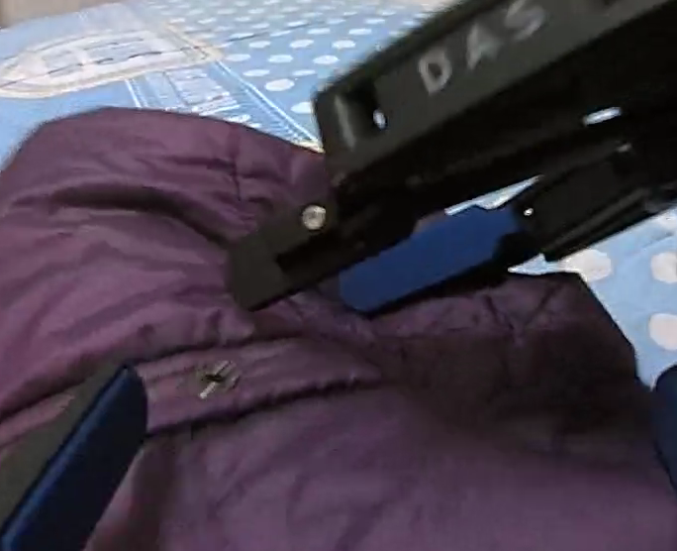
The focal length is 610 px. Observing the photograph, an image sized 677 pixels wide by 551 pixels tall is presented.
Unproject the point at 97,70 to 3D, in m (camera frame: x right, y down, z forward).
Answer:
(-0.308, -0.246, 0.693)

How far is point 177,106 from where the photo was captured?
1.895ft

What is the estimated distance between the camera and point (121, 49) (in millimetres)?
762

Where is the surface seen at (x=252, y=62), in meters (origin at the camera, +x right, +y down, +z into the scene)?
(-0.104, -0.246, 0.679)

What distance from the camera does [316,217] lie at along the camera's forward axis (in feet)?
0.393

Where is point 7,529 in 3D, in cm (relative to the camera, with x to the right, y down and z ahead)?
(-4.6, 3.6, 7.0)

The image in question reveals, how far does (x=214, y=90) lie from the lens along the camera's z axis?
0.612 meters

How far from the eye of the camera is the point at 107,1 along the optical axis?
170.9 centimetres

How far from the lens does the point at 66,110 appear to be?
1.913 ft

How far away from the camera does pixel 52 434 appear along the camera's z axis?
0.299 feet

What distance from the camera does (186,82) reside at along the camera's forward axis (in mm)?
632

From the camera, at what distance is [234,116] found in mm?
549
